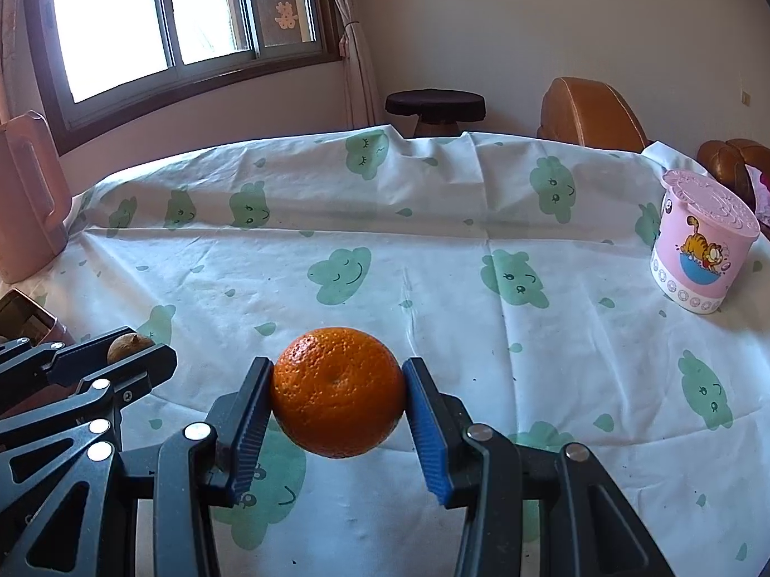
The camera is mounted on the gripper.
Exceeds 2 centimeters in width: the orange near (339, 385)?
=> Yes
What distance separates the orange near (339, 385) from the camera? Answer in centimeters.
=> Approximately 9.8 centimeters
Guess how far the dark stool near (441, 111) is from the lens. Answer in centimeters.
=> Approximately 162.5 centimeters
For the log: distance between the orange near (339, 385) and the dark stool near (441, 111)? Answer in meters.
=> Approximately 1.876 meters
